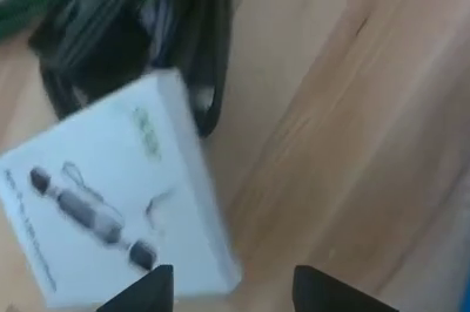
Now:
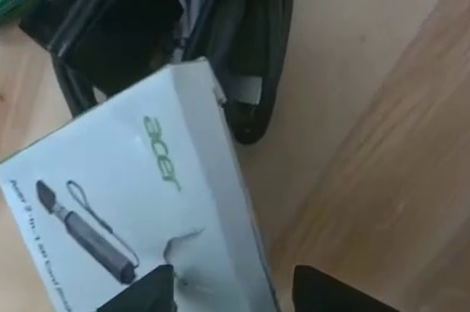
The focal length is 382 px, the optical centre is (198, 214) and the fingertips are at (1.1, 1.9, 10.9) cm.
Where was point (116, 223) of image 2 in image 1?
[107, 192]
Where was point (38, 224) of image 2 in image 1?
[28, 208]
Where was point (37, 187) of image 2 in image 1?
[31, 173]
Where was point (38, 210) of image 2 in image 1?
[29, 195]
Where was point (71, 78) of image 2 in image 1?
[59, 85]
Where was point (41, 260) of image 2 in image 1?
[29, 241]
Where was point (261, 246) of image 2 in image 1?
[220, 202]
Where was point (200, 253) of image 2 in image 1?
[178, 208]
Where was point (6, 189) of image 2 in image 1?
out of view
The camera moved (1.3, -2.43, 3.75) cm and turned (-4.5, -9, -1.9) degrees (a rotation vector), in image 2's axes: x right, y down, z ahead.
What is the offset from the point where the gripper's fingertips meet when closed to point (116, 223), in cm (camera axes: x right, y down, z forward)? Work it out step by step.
Same point in image 1: (107, 192)
Lens distortion: small
Without the rotation = (107, 192) rotated by (4.5, 9, 1.9) degrees = (169, 161)
Parallax in y = 161 - 223 = -62 px
Pixels from centre = 161 - 214 = -53 px
Depth = (focal length * move down - pixels from centre * move ahead) / parallax = (382 * (-2.43) - (-53) * 3.75) / (-62) = (-928.26 - (-198.75)) / (-62) = -729.51 / (-62) = 11.8 cm
Right of the camera = (x - centre x) * depth / focal length = (116 - 198) * 11.8 / 382 = -2.5 cm
Down from the camera = (y - centre y) * depth / focal length = (223 - 214) * 11.8 / 382 = 0.3 cm
Offset = (right, down, depth) - fingertips = (-2.5, 0.3, 11.8) - (1.1, 1.9, 10.9) = (-3.6, -1.6, 0.9) cm
If I closed now, would that point be between the fingertips? maybe
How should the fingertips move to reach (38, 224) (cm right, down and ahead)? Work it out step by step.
Same point in image 1: (28, 208)
Lens distortion: small
Without the rotation = (28, 208) rotated by (4.5, 9, 1.9) degrees = (96, 175)
Parallax in x = 96 - 38 = 58 px
Pixels from centre = 96 - 198 = -102 px
Depth = (focal length * move right - pixels from centre * move ahead) / parallax = (382 * 1.3 - (-102) * 3.75) / 58 = (496.6 - (-382.5)) / 58 = 879.1 / 58 = 15.2 cm
Right of the camera = (x - centre x) * depth / focal length = (38 - 198) * 15.2 / 382 = -6.4 cm
Down from the camera = (y - centre y) * depth / focal length = (224 - 214) * 15.2 / 382 = 0.4 cm
Offset = (right, down, depth) - fingertips = (-6.4, 0.4, 15.2) - (1.1, 1.9, 10.9) = (-7.5, -1.5, 4.3) cm
If I closed now, would that point be between the fingertips? no
